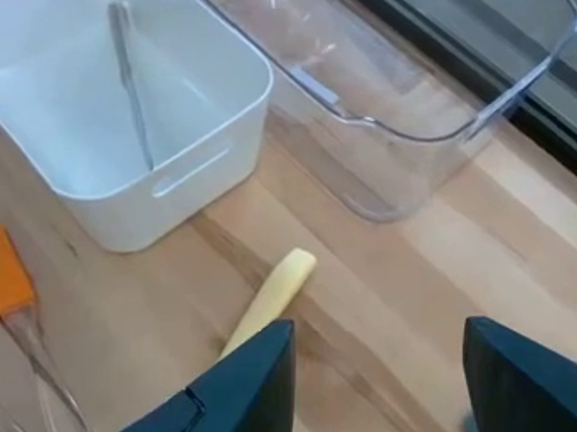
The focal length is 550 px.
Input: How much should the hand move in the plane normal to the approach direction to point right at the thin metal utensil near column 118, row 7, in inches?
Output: 6.9in left and 3.3in up.
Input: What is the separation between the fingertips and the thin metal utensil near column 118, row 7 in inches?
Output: Approximately 15.7in.
